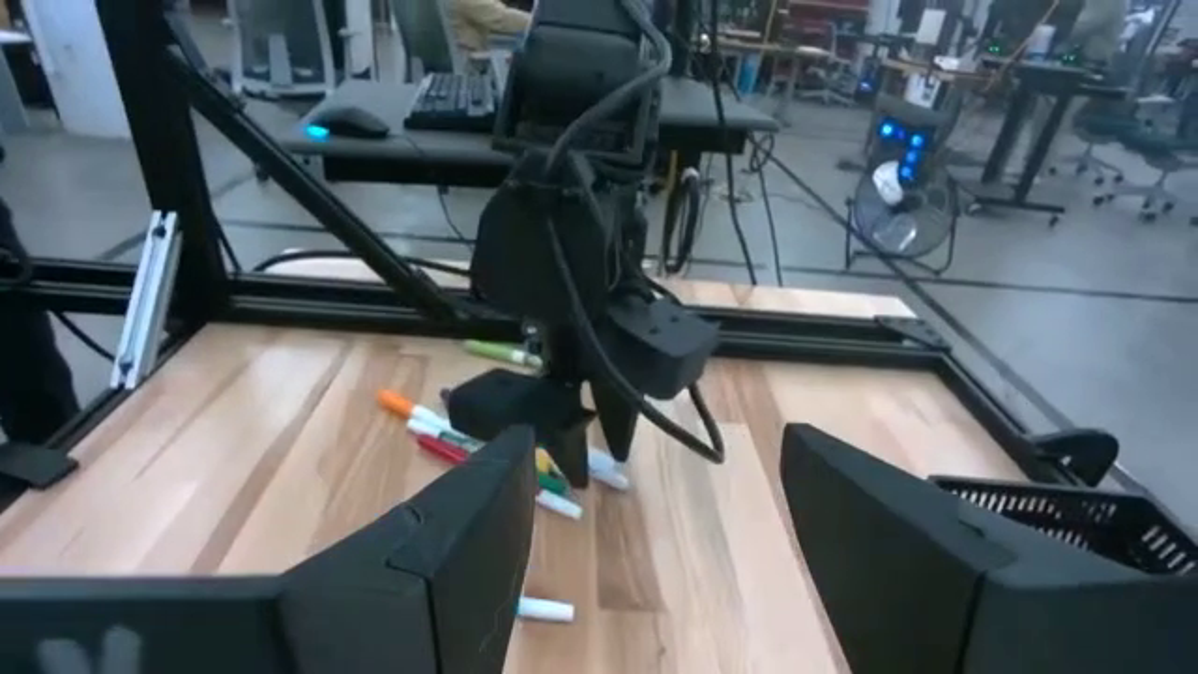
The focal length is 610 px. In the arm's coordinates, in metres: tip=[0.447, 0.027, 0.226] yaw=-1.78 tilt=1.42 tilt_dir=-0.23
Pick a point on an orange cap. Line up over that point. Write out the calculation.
Orange cap: at (394, 401)
Where the gripper would land: below the image
Gap right in the image ≈ -0.142 m
Gap up in the image ≈ 0.310 m
Image right, in the arm's axes = (cos(yaw), sin(yaw)) = (cos(-1.78), sin(-1.78)) = (-0.208, -0.978)
Image up, in the arm's axes = (-sin(yaw), cos(yaw)) = (0.978, -0.208)
Move = gap right × image right + gap up × image up = -0.142 × (-0.208, -0.978) + 0.310 × (0.978, -0.208) = (0.333, 0.074) m
Target = tip + move = (0.447, 0.027) + (0.333, 0.074) = (0.780, 0.101) m
Length of the move = √(0.333² + 0.074²) = 0.341 m
Lined up before the move (within 0.02 m)? 0.341 ≥ 0.02, so no
